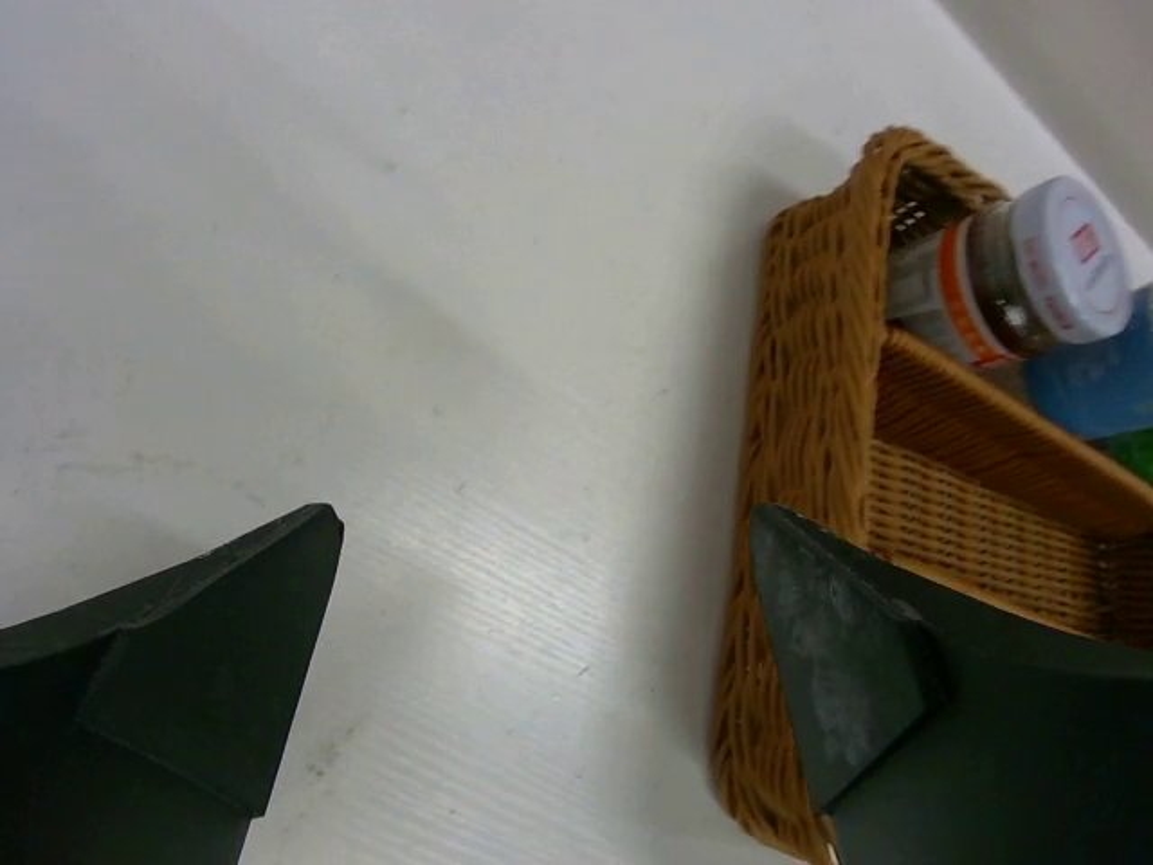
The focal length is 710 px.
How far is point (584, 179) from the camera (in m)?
0.28
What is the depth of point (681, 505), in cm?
27.0
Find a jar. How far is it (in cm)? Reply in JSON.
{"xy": [1027, 278], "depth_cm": 24.6}
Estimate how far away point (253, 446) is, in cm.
20.2
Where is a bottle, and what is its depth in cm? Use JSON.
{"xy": [1090, 388], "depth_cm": 29.6}
